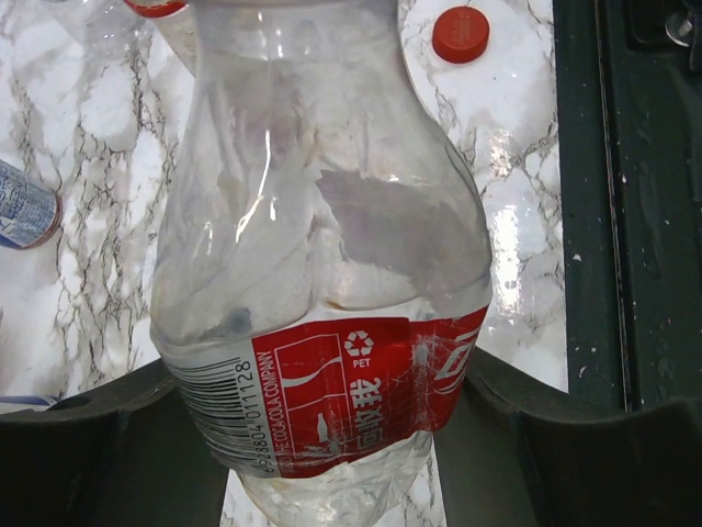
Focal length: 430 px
**Question:** How far into the scene is point 112,329, counting from the camera, in inches? Answer in JSON.
**Answer:** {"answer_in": 11.2}

**Question:** The red label at 318,390 — depth, in inches? Answer in JSON.
**Answer:** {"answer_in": 2.9}

**Question:** So how far away from us is point 567,97 in this picture, in inches? Answer in JSON.
**Answer:** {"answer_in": 11.7}

**Question:** Which is the closer of the two, point 595,286 or point 252,464? Answer in JSON.
**Answer:** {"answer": "point 252,464"}

